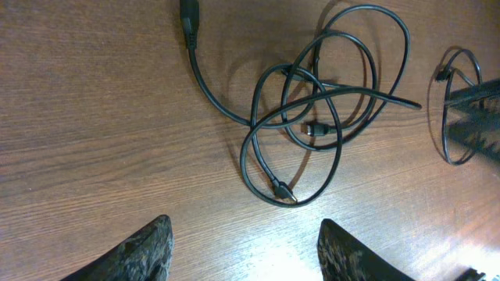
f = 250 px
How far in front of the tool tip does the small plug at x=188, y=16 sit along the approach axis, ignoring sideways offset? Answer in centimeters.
17.4
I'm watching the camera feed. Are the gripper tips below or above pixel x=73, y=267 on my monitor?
above
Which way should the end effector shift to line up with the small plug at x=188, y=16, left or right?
left
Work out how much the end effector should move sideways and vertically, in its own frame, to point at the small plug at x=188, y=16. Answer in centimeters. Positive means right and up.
-5.4, 7.3
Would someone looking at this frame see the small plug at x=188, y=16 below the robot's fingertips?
no
